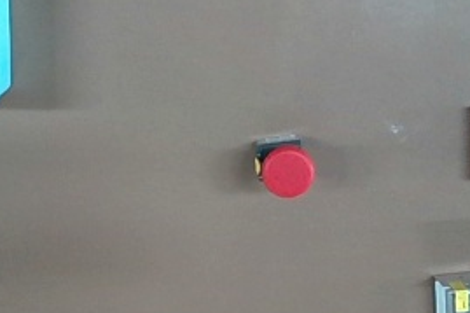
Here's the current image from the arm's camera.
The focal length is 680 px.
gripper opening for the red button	0.037 m
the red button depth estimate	0.501 m
